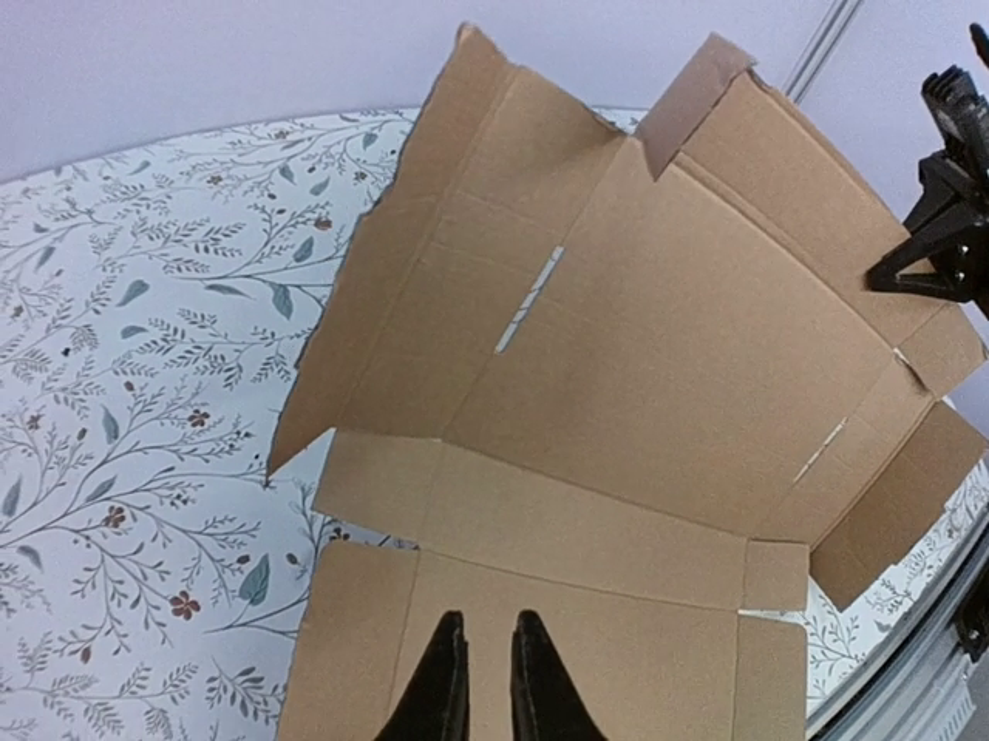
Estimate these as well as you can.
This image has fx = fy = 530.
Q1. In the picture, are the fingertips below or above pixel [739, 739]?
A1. Above

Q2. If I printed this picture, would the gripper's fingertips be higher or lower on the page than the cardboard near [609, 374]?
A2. Lower

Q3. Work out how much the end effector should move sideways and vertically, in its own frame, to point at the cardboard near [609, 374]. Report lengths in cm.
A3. Right 6.1 centimetres, down 3.0 centimetres

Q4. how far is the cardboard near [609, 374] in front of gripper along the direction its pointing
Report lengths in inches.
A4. 7.0 inches

